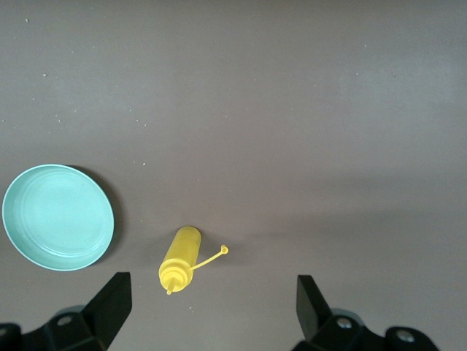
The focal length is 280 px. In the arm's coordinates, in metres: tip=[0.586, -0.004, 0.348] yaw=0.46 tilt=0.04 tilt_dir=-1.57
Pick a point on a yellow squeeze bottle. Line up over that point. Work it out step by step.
Yellow squeeze bottle: at (177, 267)
Where the gripper would land: (230, 180)
Error right in the image ≈ -0.069 m
Error up in the image ≈ -0.093 m
Image right, in the arm's axes = (cos(yaw), sin(yaw)) = (cos(0.46), sin(0.46)) = (0.896, 0.444)
Image up, in the arm's axes = (-sin(yaw), cos(yaw)) = (-0.444, 0.896)
Move = error right × image right + error up × image up = -0.069 × (0.896, 0.444) + (-0.093) × (-0.444, 0.896) = (-0.021, -0.114) m
Target = tip + move = (0.586, -0.004) + (-0.021, -0.114) = (0.565, -0.118) m
Length of the move = √((-0.021)² + (-0.114)²) = 0.116 m
Lined up to begin with (within 0.02 m)? 0.116 ≥ 0.02, so no
